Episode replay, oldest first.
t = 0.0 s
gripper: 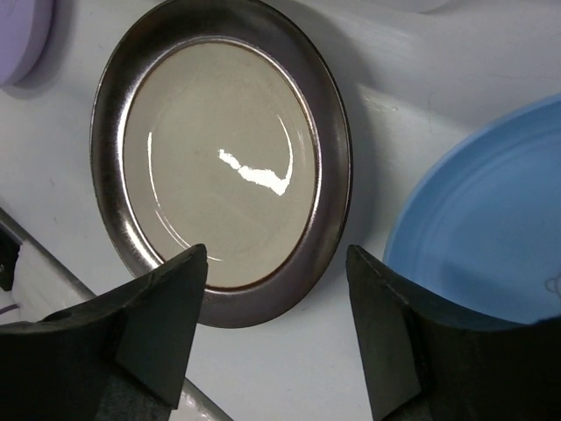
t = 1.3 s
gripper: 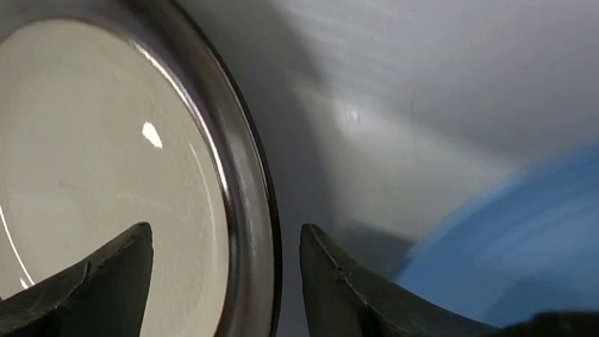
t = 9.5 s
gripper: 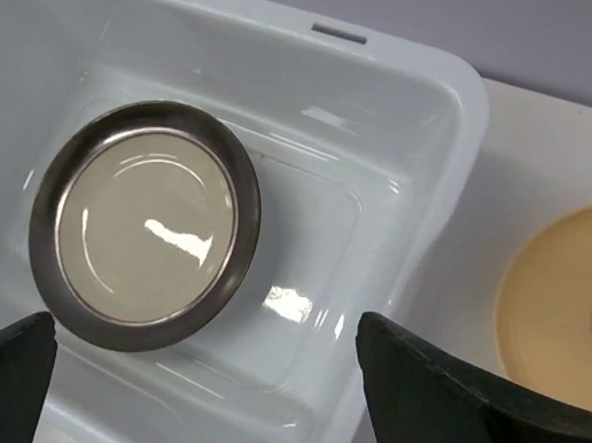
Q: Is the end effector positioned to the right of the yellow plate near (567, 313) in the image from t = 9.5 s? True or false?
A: False
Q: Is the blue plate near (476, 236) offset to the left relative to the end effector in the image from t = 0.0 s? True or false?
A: False
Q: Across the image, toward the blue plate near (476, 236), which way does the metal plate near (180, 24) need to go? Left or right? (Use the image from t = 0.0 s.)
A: Right
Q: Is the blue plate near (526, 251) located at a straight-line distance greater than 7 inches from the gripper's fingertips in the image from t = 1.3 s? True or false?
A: False
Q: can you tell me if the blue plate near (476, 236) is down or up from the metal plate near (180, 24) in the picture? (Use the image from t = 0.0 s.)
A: Down
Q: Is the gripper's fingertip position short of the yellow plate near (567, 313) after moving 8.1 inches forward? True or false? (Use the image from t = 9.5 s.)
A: False
